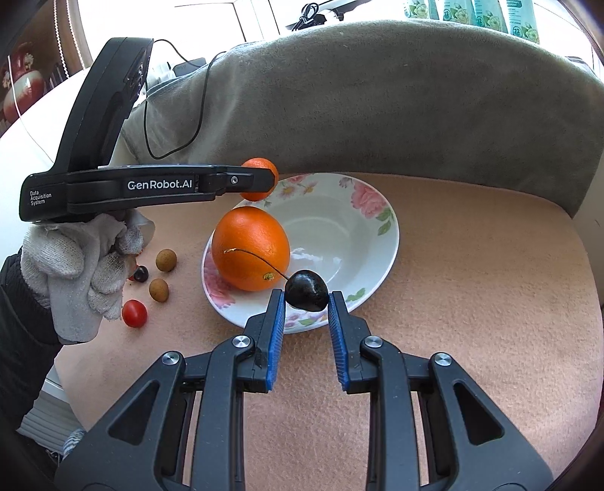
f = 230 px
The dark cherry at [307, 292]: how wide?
Looks like 0.9 inches.

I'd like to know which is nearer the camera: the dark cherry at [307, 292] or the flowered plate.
The dark cherry is nearer.

